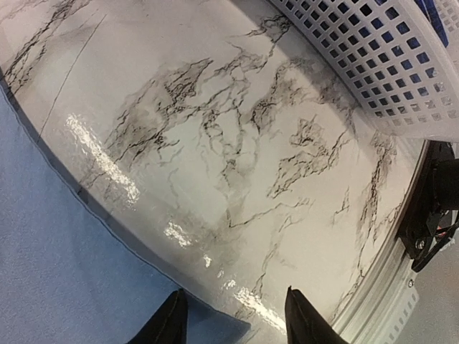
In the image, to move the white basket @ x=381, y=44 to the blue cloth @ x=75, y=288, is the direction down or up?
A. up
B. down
B
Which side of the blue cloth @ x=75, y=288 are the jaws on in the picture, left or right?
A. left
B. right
B
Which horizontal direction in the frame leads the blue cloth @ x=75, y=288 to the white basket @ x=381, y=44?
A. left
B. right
B
